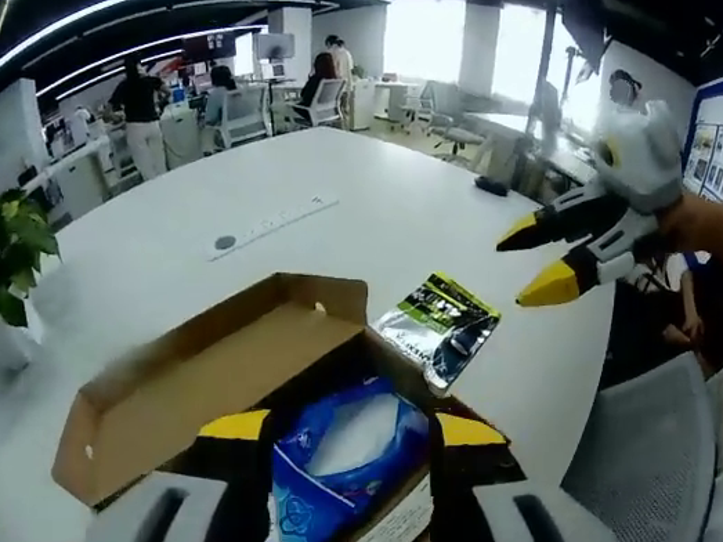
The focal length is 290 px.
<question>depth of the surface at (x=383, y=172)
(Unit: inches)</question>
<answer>29.0 in</answer>
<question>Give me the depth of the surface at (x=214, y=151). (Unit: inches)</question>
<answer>90.9 in</answer>
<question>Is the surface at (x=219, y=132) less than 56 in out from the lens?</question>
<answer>no</answer>
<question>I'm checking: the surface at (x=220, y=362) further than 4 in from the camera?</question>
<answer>yes</answer>
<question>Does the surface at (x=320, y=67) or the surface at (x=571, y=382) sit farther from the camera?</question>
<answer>the surface at (x=320, y=67)</answer>
